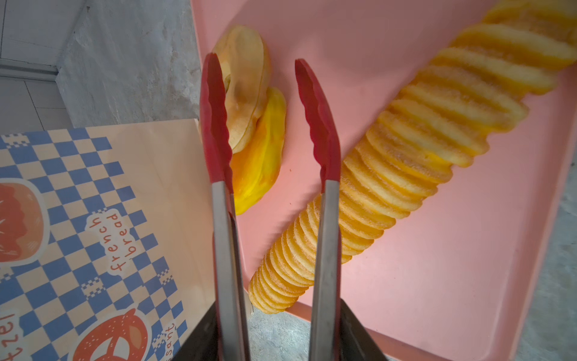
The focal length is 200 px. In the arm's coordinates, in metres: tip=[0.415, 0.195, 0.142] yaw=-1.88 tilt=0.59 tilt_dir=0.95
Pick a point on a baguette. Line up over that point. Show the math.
Baguette: pixel (406, 175)
Going straight down, the gripper lands at: (280, 307)
Error right in the picture ≈ 0.040 m
Error up in the picture ≈ 0.048 m
Picture right, in the arm's axes = (cos(yaw), sin(yaw)) = (cos(-1.88), sin(-1.88)) = (-0.304, -0.953)
Picture up, in the arm's axes = (-sin(yaw), cos(yaw)) = (0.953, -0.304)
Move = error right × picture right + error up × picture up = 0.040 × (-0.304, -0.953) + 0.048 × (0.953, -0.304) = (0.034, -0.053) m
New position = tip + move = (0.415, 0.195) + (0.034, -0.053) = (0.449, 0.142) m
Distance to move = √(0.034² + (-0.053)²) = 0.063 m
Already lined up (within 0.02 m)? 0.063 ≥ 0.02, so no
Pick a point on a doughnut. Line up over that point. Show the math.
Doughnut: pixel (247, 78)
Going straight down, the gripper lands at: (280, 307)
Error right in the picture ≈ -0.070 m
Error up in the picture ≈ 0.107 m
Picture right, in the arm's axes = (cos(yaw), sin(yaw)) = (cos(-1.88), sin(-1.88)) = (-0.304, -0.953)
Picture up, in the arm's axes = (-sin(yaw), cos(yaw)) = (0.953, -0.304)
Move = error right × picture right + error up × picture up = -0.070 × (-0.304, -0.953) + 0.107 × (0.953, -0.304) = (0.123, 0.034) m
New position = tip + move = (0.415, 0.195) + (0.123, 0.034) = (0.538, 0.229) m
Distance to move = √(0.123² + 0.034²) = 0.128 m
Already lined up (within 0.02 m)? 0.128 ≥ 0.02, so no
